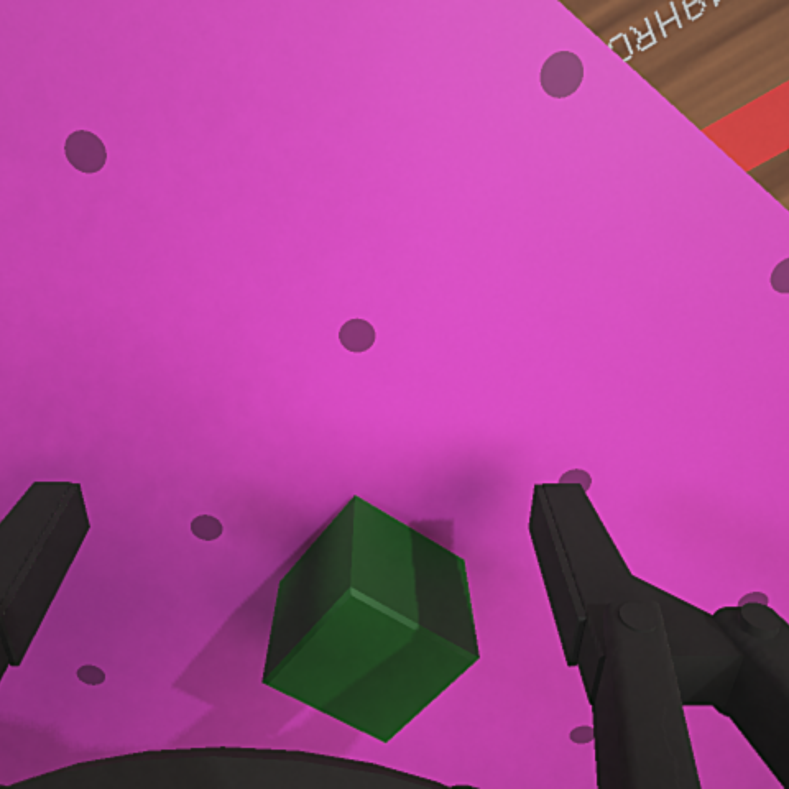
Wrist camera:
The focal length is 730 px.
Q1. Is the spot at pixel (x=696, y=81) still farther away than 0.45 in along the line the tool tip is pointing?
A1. yep

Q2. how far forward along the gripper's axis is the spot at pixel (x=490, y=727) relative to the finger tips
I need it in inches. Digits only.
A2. 0.6

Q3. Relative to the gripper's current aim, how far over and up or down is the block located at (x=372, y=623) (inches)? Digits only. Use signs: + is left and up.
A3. [-0.4, -0.7]

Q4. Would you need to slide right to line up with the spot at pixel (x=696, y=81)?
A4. yep

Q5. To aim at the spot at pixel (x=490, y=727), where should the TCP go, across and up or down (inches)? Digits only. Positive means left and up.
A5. [-1.5, -3.1]

